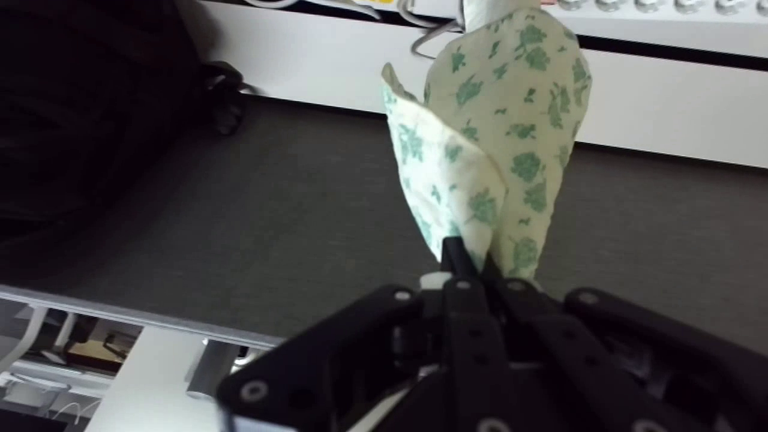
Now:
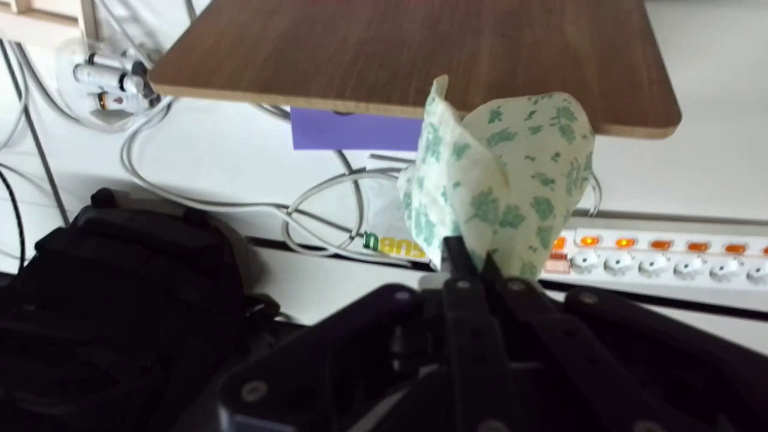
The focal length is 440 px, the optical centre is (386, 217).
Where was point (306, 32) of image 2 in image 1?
out of view
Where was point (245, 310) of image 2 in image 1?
[205, 82]
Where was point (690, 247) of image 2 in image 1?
out of view
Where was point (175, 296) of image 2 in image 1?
[114, 51]
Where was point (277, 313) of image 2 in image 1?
[240, 84]
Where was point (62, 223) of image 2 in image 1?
out of view
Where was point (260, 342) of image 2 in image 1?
[225, 115]
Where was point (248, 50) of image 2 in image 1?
out of view
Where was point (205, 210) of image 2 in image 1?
out of view
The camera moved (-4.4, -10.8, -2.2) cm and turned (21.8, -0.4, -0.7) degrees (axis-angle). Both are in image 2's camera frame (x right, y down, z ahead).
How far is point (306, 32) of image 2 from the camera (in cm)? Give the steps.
In image 1: out of view, so can't triangulate
Estimated depth: about 38.6 cm
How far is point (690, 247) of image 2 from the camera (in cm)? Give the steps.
In image 1: out of view, so can't triangulate
Estimated depth: about 55.5 cm
